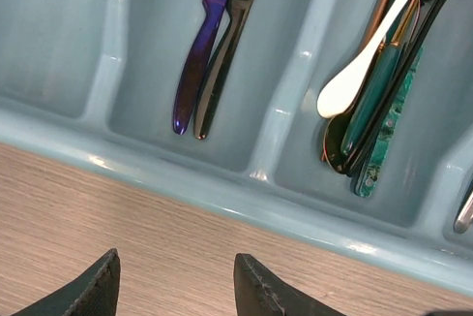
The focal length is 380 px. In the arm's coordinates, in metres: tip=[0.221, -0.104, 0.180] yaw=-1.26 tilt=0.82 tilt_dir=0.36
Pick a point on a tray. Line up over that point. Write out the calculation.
Tray: at (59, 69)
Going straight down, the gripper lands at: (192, 224)
Offset right in the image ≈ -0.104 m
Offset up in the image ≈ 0.123 m
Image right, in the arm's axes = (cos(yaw), sin(yaw)) = (cos(-1.26), sin(-1.26)) = (0.306, -0.952)
Image up, in the arm's axes = (-sin(yaw), cos(yaw)) = (0.952, 0.306)
Move = offset right * image right + offset up * image up = -0.104 * (0.306, -0.952) + 0.123 * (0.952, 0.306) = (0.085, 0.137) m
Target = tip + move = (0.221, -0.104) + (0.085, 0.137) = (0.306, 0.033) m
Distance to move = sqrt(0.085^2 + 0.137^2) = 0.161 m
Lined up to begin with (within 0.02 m)? 0.161 >= 0.02, so no
